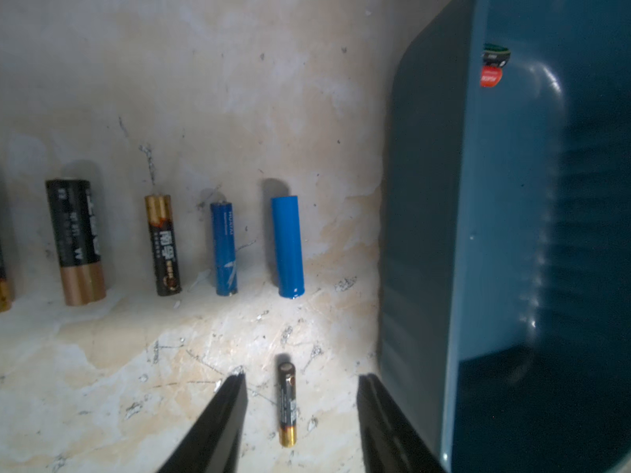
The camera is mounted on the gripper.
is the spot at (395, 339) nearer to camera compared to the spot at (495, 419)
yes
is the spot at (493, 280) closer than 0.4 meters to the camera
yes
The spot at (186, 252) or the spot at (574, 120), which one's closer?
the spot at (186, 252)
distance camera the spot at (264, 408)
About 0.151 meters from the camera.
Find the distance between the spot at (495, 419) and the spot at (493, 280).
It comes to 0.085 meters.
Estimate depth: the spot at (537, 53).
Depth: 0.172 meters.
